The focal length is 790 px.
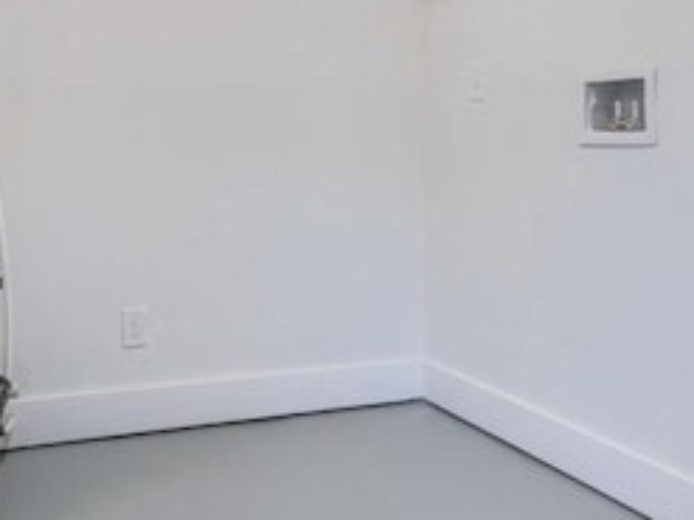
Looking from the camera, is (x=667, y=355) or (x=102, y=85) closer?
(x=667, y=355)

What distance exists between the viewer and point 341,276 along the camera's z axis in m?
2.78

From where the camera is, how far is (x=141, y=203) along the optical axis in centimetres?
248

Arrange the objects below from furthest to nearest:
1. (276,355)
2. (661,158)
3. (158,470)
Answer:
1. (276,355)
2. (158,470)
3. (661,158)

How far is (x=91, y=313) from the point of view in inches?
96.4

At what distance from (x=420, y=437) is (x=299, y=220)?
0.79 meters

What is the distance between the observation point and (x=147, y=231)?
250 cm

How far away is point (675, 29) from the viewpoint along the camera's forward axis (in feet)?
5.85

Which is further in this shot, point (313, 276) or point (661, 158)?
point (313, 276)

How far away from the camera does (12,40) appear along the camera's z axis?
2.24 metres

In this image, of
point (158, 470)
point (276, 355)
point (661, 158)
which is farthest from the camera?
point (276, 355)

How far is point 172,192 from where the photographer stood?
251cm

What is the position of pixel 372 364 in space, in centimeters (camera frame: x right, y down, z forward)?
(9, 34, 285)

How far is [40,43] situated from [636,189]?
68.0 inches

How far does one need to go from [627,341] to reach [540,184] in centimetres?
50

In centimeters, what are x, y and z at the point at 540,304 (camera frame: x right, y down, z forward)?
(55, 11, 232)

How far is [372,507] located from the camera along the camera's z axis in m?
2.05

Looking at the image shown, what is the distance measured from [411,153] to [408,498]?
123 centimetres

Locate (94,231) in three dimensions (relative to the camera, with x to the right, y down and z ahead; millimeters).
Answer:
(-780, -97, 2425)

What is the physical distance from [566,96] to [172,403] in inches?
59.8

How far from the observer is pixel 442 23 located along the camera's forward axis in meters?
2.66

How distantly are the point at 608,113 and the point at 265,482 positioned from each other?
4.32 feet
